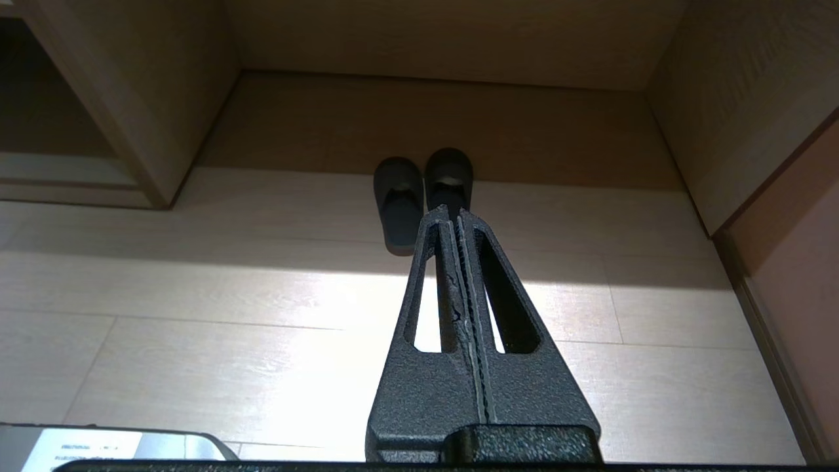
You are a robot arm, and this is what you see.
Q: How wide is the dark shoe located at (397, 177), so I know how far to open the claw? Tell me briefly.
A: Just about 0.096 metres.
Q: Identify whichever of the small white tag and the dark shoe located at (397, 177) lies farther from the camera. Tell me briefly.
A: the dark shoe
